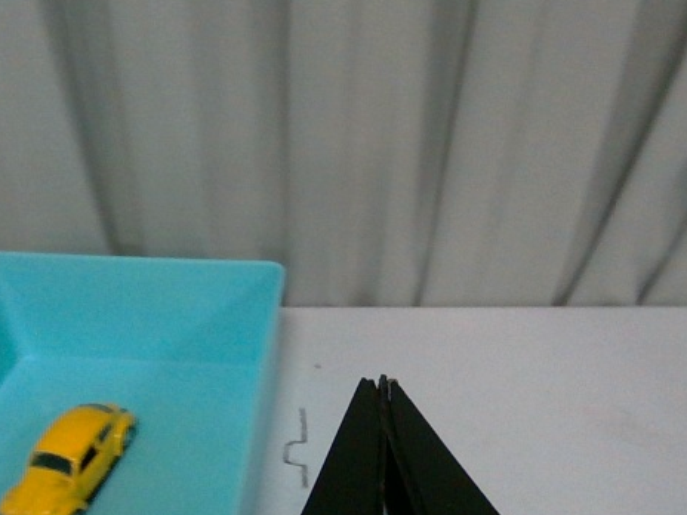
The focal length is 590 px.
### Guess how far the beetle toy @ x=65, y=469 is from the lens. Answer in a sentence.
Judging by eye, the beetle toy @ x=65, y=469 is 36.2 centimetres from the camera.

### Find which of point x=545, y=67 and the white table @ x=609, y=398 lies farther from the camera. Answer in a sentence.
Between point x=545, y=67 and the white table @ x=609, y=398, the greater distance from the camera belongs to the white table @ x=609, y=398.

### Point x=71, y=447 or point x=326, y=209: which one is farther away from the camera? Answer in a sentence.
In this photo, of point x=71, y=447 and point x=326, y=209, the more distant one is point x=326, y=209.

